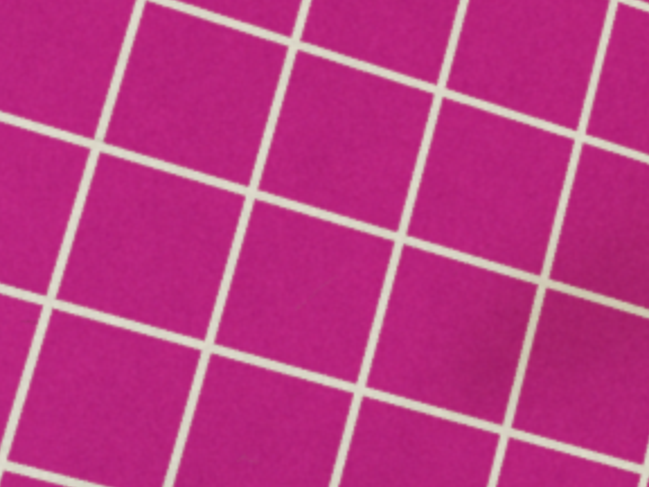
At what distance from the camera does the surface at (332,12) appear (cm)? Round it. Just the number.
21
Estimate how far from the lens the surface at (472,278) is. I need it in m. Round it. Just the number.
0.21
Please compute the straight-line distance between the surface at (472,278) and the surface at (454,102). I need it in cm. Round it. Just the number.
3
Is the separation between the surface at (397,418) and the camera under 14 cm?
No
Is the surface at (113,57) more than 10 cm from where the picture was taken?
Yes
